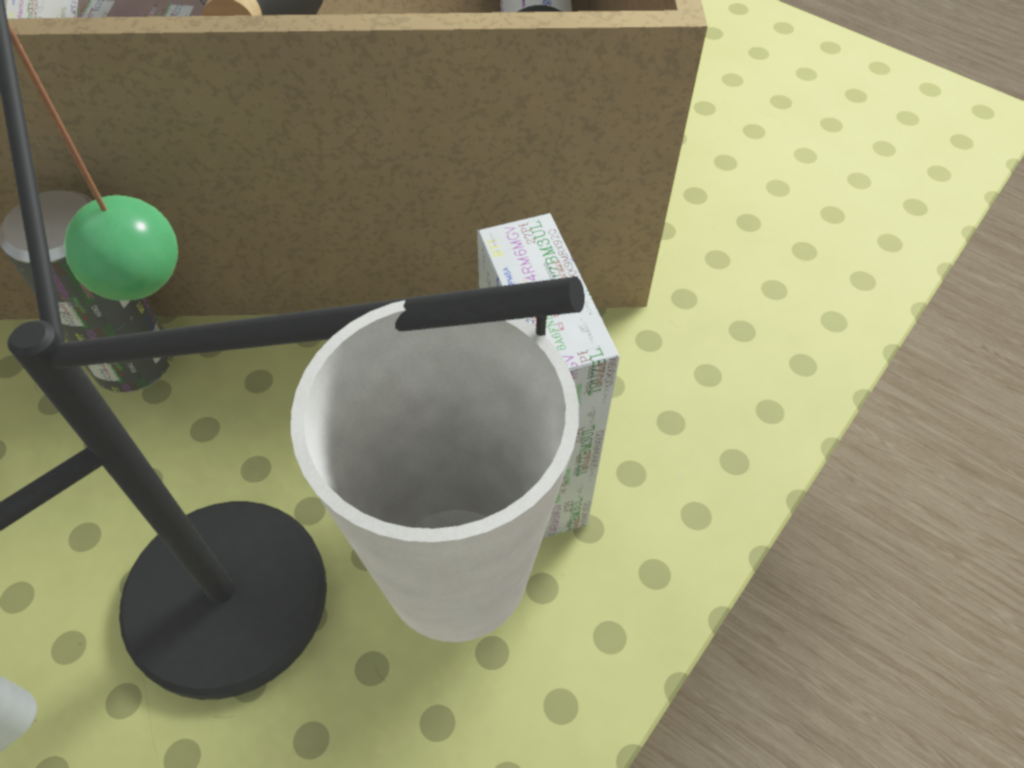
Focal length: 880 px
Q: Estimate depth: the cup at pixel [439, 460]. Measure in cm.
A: 27
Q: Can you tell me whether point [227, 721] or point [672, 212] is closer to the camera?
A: point [227, 721]
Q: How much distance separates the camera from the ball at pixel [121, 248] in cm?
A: 42
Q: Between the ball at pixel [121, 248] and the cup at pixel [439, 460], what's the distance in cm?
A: 24
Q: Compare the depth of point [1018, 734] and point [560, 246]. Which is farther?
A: point [1018, 734]
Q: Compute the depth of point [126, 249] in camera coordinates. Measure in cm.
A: 42
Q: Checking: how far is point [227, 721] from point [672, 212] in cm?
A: 46
